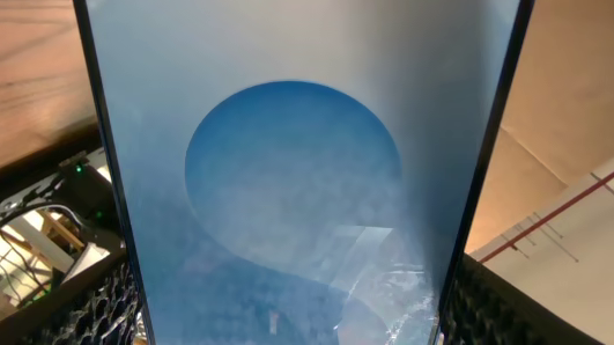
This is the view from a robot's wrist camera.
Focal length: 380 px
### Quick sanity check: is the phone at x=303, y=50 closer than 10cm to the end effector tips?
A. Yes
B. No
A

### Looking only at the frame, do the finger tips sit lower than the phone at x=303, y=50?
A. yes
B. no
A

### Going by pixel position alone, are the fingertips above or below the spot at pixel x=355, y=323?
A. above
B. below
A

